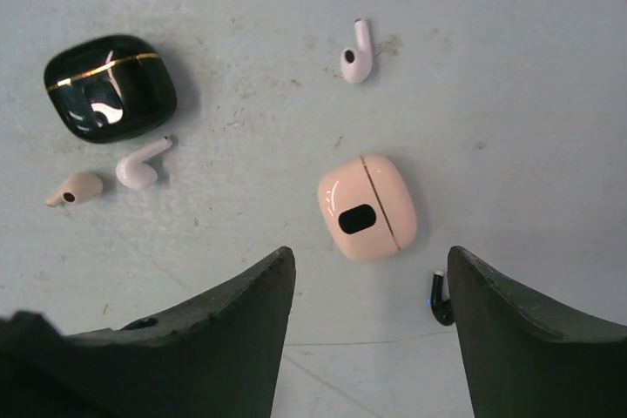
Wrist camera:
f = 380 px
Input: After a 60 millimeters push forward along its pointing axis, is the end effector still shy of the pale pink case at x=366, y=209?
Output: No
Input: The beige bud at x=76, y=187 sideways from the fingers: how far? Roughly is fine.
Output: Left: 15 centimeters
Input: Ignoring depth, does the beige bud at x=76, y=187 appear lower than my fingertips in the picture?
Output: No
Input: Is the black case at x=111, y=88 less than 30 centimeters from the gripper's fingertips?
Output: Yes
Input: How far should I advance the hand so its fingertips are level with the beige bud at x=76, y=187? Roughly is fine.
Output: 5 centimeters
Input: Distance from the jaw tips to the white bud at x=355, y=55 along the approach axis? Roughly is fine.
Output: 9 centimeters
